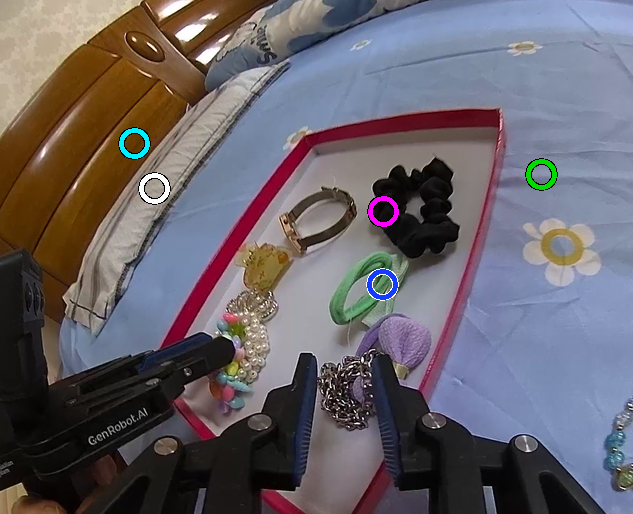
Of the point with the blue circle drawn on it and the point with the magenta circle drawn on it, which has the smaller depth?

The point with the blue circle drawn on it, I think.

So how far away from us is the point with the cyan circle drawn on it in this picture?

The depth is 0.826 m.

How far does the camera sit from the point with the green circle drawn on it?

0.165 m from the camera.

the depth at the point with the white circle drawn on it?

It's roughly 0.545 m from the lens.

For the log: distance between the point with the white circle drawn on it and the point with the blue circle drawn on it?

Close to 0.539 m.

